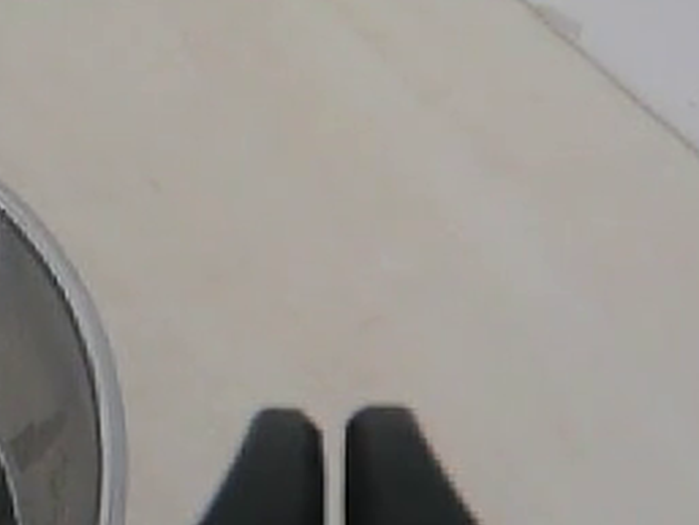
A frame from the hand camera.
**Question:** Camera distance of point <422, 257>? A rough figure will do.
**Answer:** about 44 cm

**Question:** Tell me the distance from the camera to point <482, 80>. A rough figure will do.
**Answer:** about 47 cm

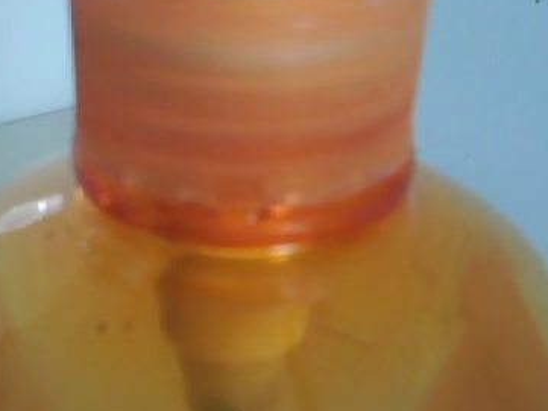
**Question:** Camera distance of point <38, 140>? A rough figure will do.
**Answer:** about 86 cm

**Question:** Tell me the distance from the camera to point <40, 49>. A rough figure will do.
**Answer:** about 84 cm

